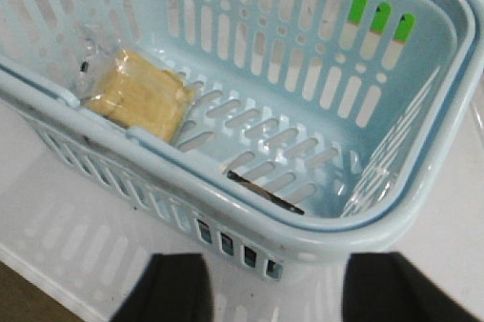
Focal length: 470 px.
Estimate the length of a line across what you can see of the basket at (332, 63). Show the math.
Real size: about 23.3 cm
Edges: (20, 112), (463, 112)
Size in the image = 463 - 20 = 443 px
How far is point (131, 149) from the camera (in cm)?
22.1
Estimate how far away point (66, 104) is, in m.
0.236
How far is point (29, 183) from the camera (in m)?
0.411
